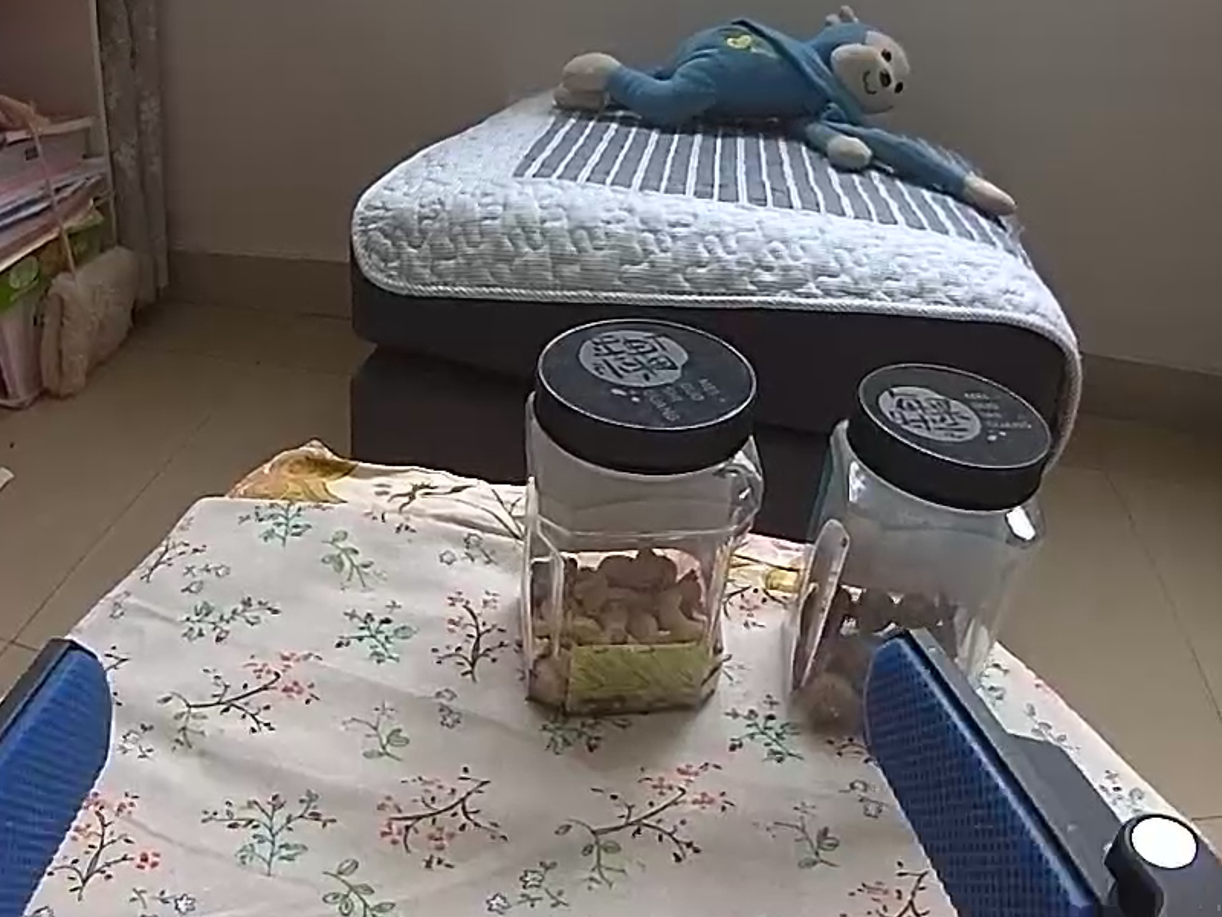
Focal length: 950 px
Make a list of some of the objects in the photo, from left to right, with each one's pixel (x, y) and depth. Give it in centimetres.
- clear jar with black lid: [646, 477], 35.9 cm
- blue monkey plush toy: [825, 86], 88.0 cm
- clear jar with black lid: [926, 515], 35.2 cm

